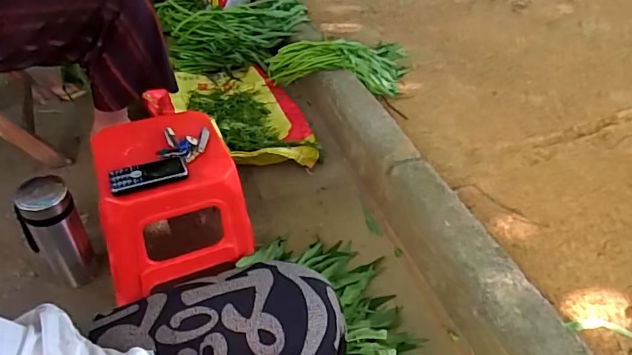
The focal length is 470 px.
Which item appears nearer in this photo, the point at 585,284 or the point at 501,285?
the point at 501,285

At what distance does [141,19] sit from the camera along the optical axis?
871mm

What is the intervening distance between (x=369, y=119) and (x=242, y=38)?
1.855 ft

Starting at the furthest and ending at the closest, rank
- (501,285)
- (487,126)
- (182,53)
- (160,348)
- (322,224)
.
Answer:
(182,53) → (487,126) → (322,224) → (501,285) → (160,348)

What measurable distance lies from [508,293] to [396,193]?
31.7 centimetres

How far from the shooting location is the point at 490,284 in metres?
0.797

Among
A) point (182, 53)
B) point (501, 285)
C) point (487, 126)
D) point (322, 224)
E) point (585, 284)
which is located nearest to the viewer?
point (501, 285)

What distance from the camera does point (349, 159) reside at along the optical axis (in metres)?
1.194

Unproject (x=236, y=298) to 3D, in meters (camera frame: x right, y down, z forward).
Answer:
(-0.066, 0.101, 0.392)

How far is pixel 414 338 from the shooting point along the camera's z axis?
858 mm

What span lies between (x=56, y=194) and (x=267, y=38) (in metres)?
0.881

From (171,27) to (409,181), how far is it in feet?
2.858

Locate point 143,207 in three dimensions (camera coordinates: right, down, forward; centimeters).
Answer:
(-28.2, 4.8, 75.9)

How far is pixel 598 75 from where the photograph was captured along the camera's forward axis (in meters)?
1.461

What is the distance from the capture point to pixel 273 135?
1.251m

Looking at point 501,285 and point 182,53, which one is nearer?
point 501,285

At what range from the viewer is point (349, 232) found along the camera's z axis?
1.035 m

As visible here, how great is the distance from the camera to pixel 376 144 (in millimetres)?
1080

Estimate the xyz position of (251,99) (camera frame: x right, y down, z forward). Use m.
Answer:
(-0.187, -0.226, 1.363)

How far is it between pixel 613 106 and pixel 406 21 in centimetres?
71.3

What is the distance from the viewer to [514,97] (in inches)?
53.31

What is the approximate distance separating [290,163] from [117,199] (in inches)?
19.95
